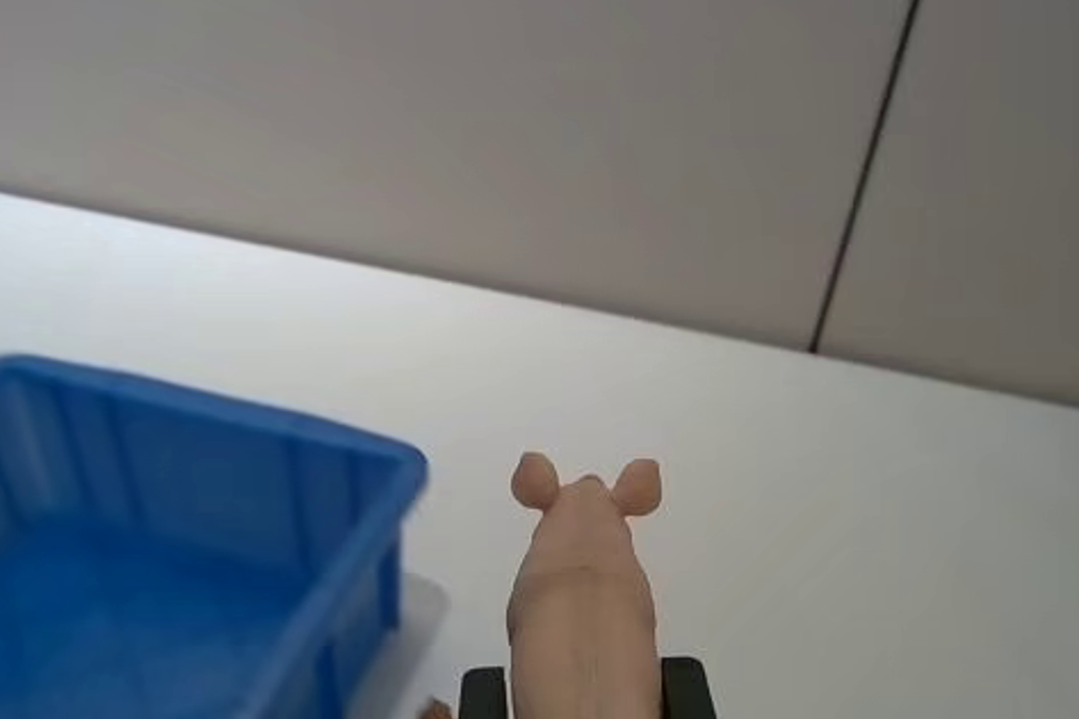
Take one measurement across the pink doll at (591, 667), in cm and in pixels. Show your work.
Physical size: about 2.6 cm
Edge pixels: (512, 667), (658, 667)
Size in pixels = 658 - 512 = 146 px
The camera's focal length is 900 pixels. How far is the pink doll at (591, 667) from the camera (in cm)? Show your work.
Distance from the camera = focal length * physical size / size in pixels = 900 * 2.6 / 146 = 16.0 cm
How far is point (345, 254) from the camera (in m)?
0.586
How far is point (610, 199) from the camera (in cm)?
52.7
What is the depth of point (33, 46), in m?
0.547
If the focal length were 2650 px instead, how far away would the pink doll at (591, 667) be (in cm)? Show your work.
Distance from the camera = focal length * physical size / size in pixels = 2650 * 2.6 / 146 = 47.2 cm
